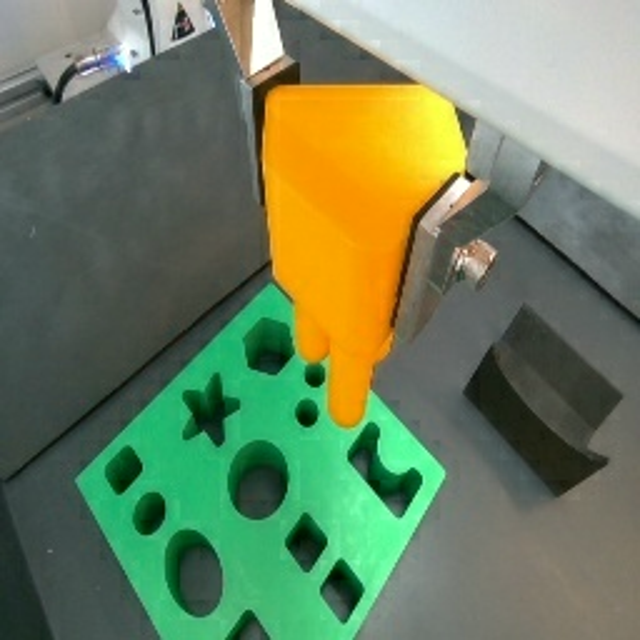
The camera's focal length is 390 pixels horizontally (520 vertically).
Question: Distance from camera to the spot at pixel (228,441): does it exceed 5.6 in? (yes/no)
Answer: Yes.

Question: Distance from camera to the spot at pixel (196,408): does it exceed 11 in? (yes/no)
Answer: Yes.

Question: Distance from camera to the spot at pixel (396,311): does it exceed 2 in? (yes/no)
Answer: Yes.

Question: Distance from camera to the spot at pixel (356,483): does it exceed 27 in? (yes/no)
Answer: No.

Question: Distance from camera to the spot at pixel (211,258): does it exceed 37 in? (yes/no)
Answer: No.

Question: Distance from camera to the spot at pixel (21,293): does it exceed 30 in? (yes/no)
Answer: No.

